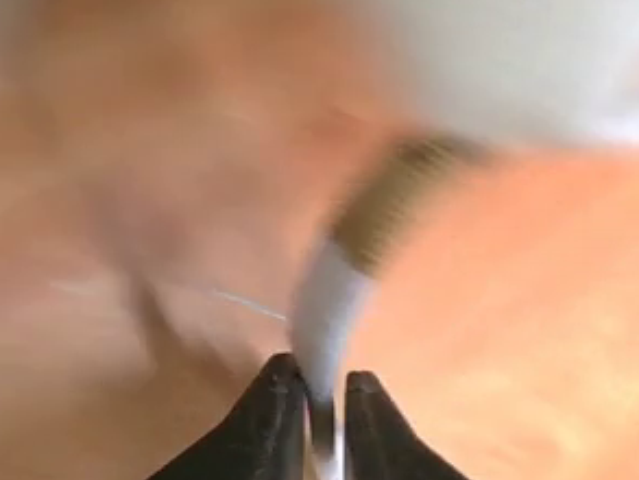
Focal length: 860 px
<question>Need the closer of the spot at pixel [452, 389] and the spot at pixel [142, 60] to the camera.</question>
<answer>The spot at pixel [142, 60].</answer>
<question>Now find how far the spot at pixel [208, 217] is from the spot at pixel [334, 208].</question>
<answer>Approx. 2.8 cm.</answer>
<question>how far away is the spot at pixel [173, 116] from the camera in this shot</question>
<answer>Approx. 16.4 cm.</answer>
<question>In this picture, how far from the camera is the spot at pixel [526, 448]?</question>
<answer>Approx. 19.6 cm.</answer>
